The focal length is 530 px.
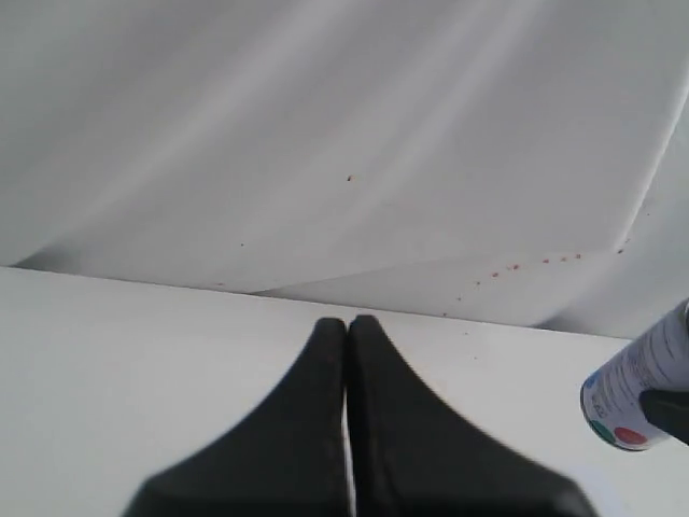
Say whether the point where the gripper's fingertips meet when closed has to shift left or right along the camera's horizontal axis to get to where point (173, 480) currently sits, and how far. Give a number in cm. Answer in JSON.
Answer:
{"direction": "left", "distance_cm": 1.9}

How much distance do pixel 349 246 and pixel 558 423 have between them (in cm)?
32.4

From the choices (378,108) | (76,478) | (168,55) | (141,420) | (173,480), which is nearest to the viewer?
(173,480)

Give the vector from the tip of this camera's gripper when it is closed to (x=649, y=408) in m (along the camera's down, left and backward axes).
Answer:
(0.043, -0.131, -0.111)

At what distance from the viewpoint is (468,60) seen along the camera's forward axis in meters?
0.570

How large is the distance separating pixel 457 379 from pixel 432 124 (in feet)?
1.017

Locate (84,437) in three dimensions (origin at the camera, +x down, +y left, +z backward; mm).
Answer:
(179, 227, -471)

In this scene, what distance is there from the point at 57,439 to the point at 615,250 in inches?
27.23

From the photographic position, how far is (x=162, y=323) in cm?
63.3

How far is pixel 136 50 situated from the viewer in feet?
1.784

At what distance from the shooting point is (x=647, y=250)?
73.7cm

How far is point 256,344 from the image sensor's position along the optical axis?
634 millimetres

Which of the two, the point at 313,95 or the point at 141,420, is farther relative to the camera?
the point at 313,95

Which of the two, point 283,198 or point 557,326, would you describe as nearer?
point 283,198

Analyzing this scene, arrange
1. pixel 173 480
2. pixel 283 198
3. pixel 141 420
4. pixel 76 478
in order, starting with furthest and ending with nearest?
pixel 283 198
pixel 141 420
pixel 76 478
pixel 173 480

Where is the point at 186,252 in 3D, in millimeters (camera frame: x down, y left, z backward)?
(23, 201, -685)

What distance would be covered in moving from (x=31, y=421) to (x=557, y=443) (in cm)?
52.8

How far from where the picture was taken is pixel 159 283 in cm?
71.0

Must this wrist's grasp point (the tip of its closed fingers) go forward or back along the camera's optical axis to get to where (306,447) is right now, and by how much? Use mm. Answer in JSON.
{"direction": "back", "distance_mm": 54}

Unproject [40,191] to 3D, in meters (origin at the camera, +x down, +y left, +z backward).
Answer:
(-0.051, 0.353, -0.625)

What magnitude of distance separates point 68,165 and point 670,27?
0.670 m

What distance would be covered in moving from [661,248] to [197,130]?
0.632 metres

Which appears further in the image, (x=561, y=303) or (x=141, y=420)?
(x=561, y=303)

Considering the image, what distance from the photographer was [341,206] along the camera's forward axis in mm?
661

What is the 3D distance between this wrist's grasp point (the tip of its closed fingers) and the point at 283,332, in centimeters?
56.0

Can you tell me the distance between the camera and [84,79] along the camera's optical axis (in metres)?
0.558

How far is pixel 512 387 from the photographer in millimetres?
665
